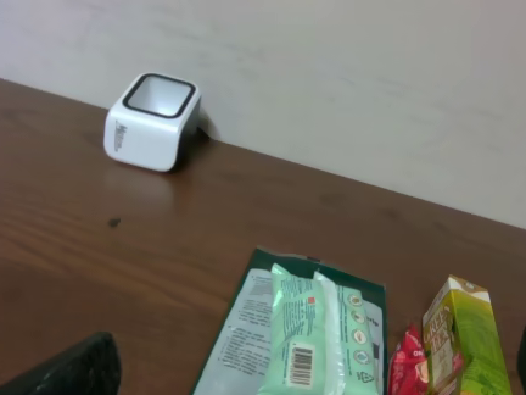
The estimated depth of the barcode label near [300, 357] from the camera is 26.2 centimetres.
To be level with the pale green wipes pack near [319, 378], the gripper must still advance 11.7 centimetres.
In the photo, the packet near [408, 377] is found to the right of the gripper.
The packet near [408, 377] lies at roughly 29.9 centimetres from the camera.
